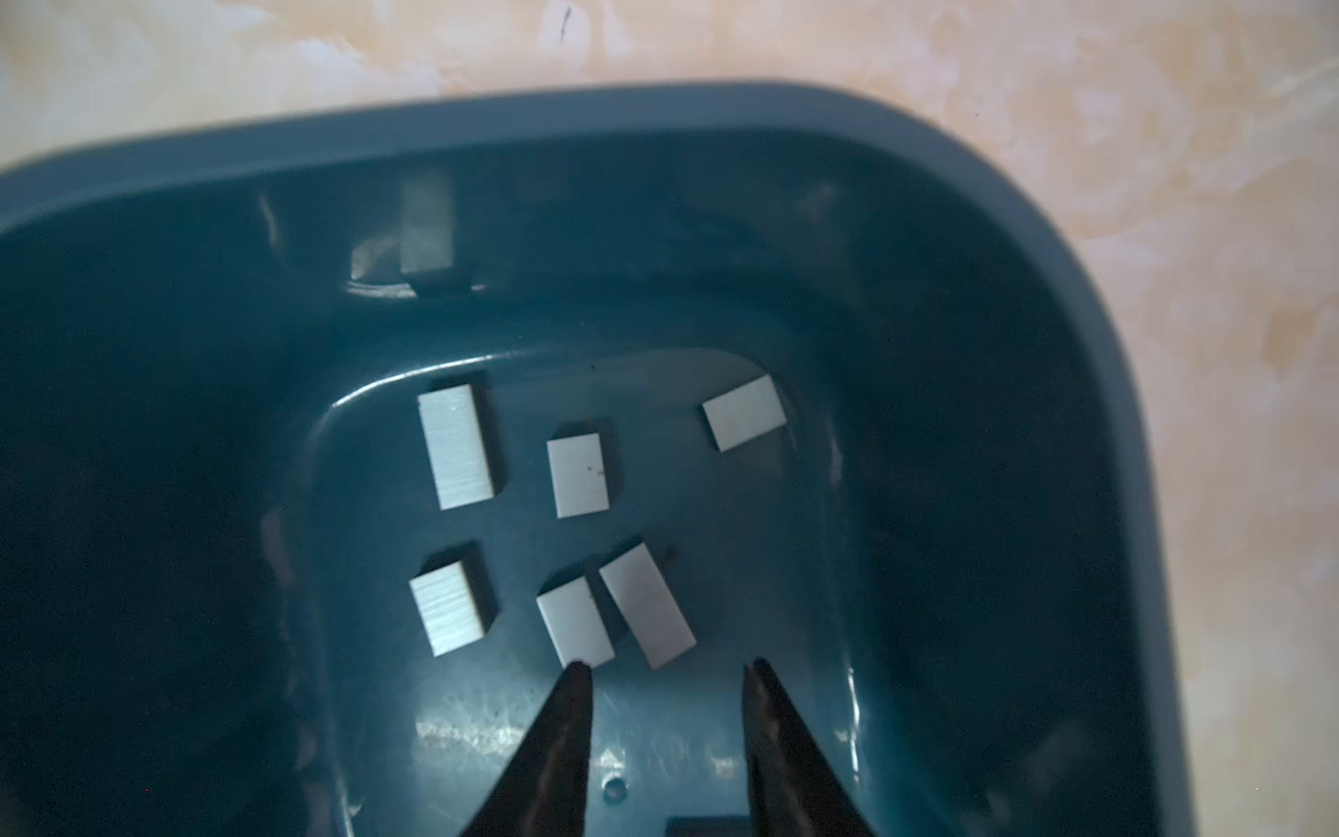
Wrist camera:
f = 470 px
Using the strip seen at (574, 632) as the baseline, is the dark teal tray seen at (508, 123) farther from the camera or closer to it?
closer

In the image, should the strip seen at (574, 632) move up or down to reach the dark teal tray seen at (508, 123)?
up

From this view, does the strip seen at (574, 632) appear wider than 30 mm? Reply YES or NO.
NO

